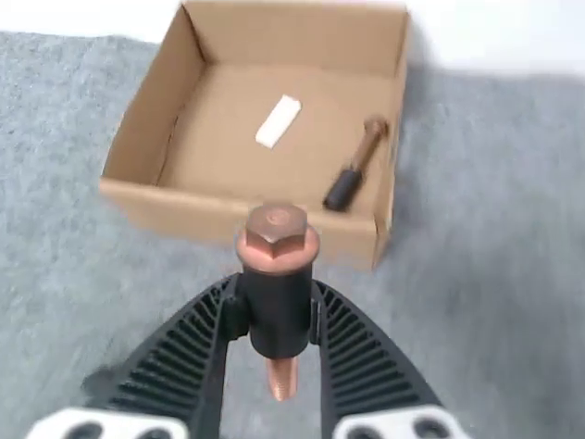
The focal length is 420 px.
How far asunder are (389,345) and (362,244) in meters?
0.172

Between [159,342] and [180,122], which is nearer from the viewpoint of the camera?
[159,342]

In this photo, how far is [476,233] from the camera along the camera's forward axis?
12.11 inches

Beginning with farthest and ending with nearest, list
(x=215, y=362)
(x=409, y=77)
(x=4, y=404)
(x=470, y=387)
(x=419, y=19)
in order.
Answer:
(x=409, y=77), (x=419, y=19), (x=4, y=404), (x=470, y=387), (x=215, y=362)

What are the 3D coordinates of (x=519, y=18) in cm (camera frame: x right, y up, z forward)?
(18.2, 16.2, 33.2)

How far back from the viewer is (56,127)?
15.54 inches

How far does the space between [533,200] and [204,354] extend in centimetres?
30.1

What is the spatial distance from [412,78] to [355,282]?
201 millimetres

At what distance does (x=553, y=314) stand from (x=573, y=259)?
0.045m

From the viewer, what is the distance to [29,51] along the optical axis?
448mm

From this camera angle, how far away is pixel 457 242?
30.6 cm

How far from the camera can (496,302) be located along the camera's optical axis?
0.934ft

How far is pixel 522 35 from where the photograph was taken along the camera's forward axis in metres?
0.343

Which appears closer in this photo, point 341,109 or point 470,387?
point 470,387

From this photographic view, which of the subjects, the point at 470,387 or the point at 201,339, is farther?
the point at 470,387

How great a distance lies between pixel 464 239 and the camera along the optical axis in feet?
1.007

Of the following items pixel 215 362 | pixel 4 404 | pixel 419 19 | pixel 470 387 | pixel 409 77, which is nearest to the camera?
pixel 215 362

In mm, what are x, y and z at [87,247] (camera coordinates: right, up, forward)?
(-162, -22, 335)

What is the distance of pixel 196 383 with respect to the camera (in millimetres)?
88

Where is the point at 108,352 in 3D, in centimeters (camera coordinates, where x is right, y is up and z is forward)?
(-12.9, -9.3, 29.7)

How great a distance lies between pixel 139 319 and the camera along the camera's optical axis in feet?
1.001

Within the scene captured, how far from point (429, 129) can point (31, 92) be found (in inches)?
15.13

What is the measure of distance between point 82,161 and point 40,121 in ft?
0.236
